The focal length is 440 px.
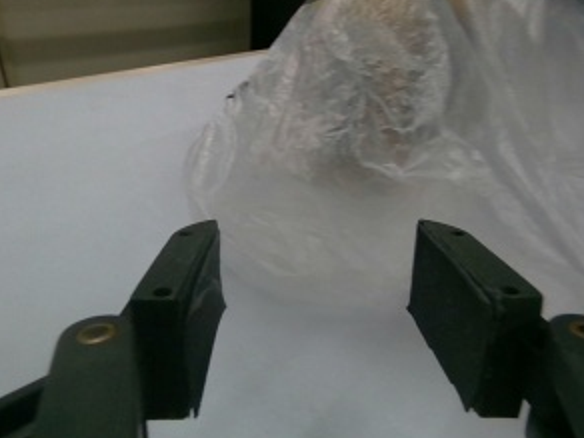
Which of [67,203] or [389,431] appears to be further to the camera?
[67,203]

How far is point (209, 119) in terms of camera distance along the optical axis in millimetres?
384

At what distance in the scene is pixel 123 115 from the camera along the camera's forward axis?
0.372 meters

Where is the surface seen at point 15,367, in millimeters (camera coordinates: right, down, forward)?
(-116, 62, 175)

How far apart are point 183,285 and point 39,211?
0.741ft

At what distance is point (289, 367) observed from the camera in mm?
193

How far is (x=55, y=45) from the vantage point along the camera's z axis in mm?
1412

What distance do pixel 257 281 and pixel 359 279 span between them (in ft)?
0.184

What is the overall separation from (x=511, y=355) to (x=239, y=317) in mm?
155

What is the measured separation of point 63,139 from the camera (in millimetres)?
326

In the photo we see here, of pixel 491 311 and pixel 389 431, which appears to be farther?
pixel 389 431

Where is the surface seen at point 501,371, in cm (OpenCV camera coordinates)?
(3.5, 2.6, 7.3)

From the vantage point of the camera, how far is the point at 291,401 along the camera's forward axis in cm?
18.1

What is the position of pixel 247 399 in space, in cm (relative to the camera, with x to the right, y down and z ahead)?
(-1.9, 7.5, 17.9)

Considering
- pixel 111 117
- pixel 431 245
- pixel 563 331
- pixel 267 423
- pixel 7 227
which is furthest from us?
pixel 111 117

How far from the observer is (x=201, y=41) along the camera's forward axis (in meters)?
1.880

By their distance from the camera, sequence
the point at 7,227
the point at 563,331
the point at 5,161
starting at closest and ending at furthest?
1. the point at 563,331
2. the point at 7,227
3. the point at 5,161

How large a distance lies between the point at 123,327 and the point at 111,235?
0.196 metres

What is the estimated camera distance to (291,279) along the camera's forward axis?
23.4 centimetres

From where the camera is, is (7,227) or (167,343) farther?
(7,227)

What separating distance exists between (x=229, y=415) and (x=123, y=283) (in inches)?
3.54

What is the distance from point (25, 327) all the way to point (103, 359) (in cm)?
16.4

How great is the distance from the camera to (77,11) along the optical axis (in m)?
1.423
